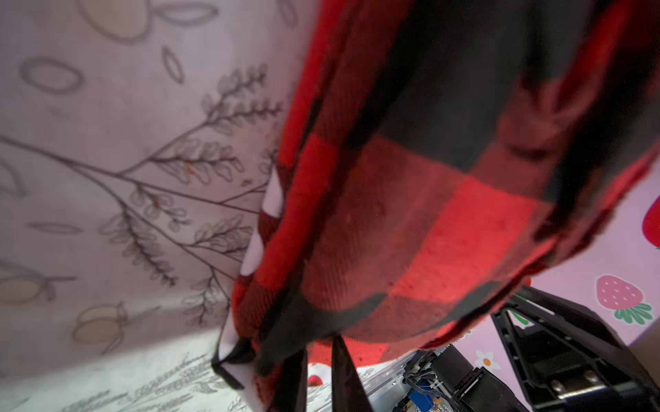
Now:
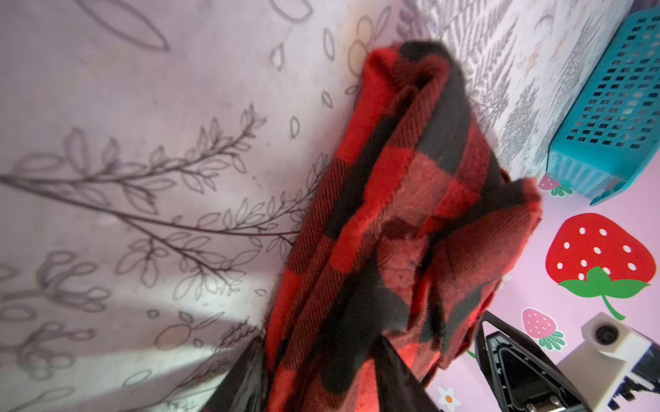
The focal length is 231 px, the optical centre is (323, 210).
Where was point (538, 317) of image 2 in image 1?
[619, 286]
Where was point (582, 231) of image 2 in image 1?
out of view
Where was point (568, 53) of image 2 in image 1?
out of view
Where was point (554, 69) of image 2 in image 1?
out of view
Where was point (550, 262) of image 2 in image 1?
[647, 221]
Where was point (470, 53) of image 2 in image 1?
out of view
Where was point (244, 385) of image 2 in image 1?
on the gripper
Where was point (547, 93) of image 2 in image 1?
out of view
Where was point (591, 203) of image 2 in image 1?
out of view
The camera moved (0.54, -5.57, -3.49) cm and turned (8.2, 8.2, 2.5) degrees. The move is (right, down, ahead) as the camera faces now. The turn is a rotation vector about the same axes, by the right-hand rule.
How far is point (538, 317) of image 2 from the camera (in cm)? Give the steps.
Same point in image 1: (619, 286)
Lens distortion: small, but non-square pixels can throw off triangulation
Depth by eye ≈ 58.0 cm
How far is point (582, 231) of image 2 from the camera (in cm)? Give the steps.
Same point in image 1: out of view, so can't triangulate
Depth by eye ≈ 54.0 cm
